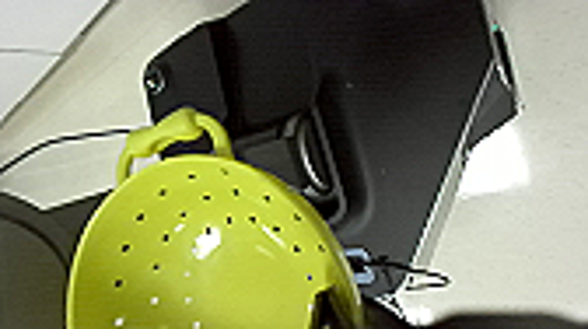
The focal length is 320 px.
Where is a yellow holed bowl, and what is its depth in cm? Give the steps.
Location: (236, 260)
Opposite edges: (82, 241), (334, 241)
Size in the image = 334 - 82 = 252 px
Physical size ≈ 11.0 cm
Distance from the camera = focal length × physical size / size in the image = 320 × 11.0 / 252 = 14.0 cm
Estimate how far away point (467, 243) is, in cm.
69.1
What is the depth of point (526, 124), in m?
0.607
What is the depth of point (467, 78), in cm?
38.4
